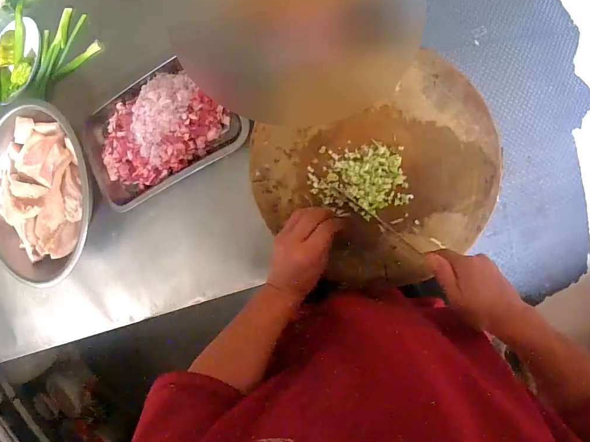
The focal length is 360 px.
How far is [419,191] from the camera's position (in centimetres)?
49.3

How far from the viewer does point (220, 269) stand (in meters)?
0.66

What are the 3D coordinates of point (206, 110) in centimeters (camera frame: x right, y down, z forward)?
(-14.4, -17.9, 55.2)

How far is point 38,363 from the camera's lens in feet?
5.03

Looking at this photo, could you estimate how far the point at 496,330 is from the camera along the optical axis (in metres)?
0.35

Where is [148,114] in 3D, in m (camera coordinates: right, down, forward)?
(-0.227, -0.168, 0.510)

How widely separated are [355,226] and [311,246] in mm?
91

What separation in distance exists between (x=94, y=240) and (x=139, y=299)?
160 millimetres

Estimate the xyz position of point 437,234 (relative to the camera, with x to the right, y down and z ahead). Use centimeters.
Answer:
(20.6, 1.7, 49.5)

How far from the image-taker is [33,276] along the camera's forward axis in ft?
1.99

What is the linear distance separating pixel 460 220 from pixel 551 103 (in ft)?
3.70

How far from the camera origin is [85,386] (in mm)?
1473

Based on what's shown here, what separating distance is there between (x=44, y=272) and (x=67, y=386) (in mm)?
1331

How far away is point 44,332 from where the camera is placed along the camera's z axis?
744 millimetres

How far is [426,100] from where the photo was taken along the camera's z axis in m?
0.46

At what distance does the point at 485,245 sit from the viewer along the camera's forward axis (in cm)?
127.6
